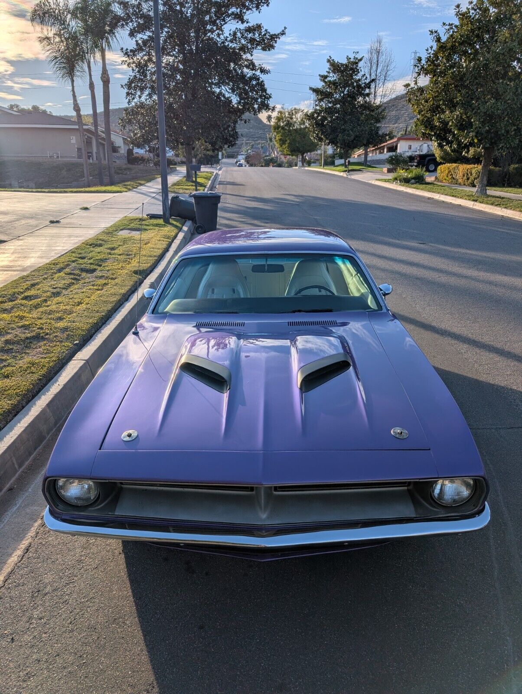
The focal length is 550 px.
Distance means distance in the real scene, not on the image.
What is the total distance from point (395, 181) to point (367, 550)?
2936cm

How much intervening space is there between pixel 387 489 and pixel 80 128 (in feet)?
120

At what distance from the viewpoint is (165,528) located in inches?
94.7

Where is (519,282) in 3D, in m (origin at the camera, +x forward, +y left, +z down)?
(8.75, -4.13, -1.04)

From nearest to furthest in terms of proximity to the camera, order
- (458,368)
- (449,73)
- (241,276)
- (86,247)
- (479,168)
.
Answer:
(241,276) < (458,368) < (86,247) < (449,73) < (479,168)

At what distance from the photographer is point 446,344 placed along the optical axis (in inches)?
235

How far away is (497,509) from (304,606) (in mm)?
1389

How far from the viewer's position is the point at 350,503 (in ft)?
7.98

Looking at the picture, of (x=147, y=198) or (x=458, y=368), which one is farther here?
(x=147, y=198)

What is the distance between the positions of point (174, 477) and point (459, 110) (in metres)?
20.4

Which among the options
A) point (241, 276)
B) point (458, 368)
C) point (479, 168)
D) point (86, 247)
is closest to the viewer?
point (241, 276)

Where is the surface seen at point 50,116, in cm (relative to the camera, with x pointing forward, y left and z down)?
(5075, 1950, -2135)

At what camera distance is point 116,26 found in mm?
25812

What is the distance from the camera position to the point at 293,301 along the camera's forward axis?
3930mm

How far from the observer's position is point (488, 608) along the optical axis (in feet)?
8.37

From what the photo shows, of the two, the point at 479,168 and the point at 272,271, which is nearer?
the point at 272,271

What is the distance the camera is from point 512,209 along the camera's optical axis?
17797 mm

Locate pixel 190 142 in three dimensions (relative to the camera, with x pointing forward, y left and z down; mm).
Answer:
(24859, 3197, -9276)

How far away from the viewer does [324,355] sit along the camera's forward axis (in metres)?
3.13

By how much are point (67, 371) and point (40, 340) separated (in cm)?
84

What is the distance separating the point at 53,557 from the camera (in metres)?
2.96

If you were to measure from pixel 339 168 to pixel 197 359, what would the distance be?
48.3 metres

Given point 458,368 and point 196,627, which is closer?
point 196,627
